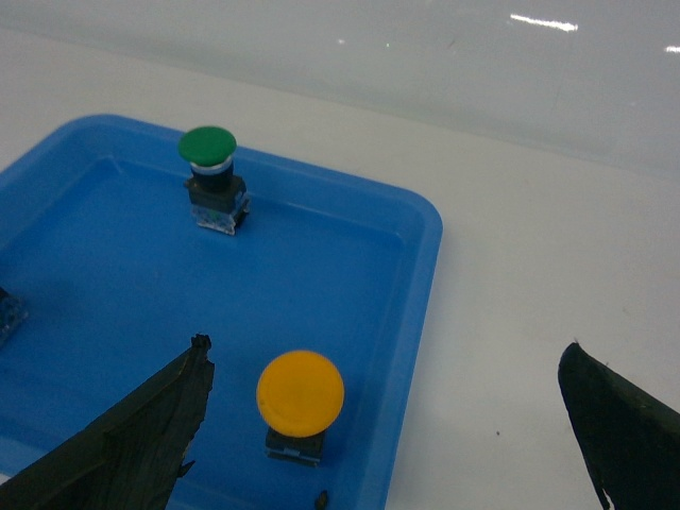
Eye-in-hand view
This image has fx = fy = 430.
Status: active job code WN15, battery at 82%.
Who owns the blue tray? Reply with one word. Unknown
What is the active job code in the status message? The active job code is WN15.
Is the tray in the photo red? No, the tray is blue.
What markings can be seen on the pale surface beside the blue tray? The pale surface is mostly plain, with a few small dark specks on it.
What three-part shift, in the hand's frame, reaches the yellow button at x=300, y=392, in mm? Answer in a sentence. In gripper coordinates, the offset from the fingertips to the yellow button at x=300, y=392 is 30 millimeters left, 68 millimeters down and 55 millimeters forward.
